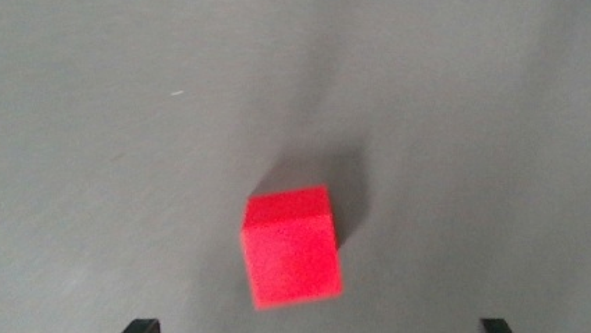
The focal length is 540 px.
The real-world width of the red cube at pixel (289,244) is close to 1.3 in.
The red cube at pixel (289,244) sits 7.7 in from the camera.
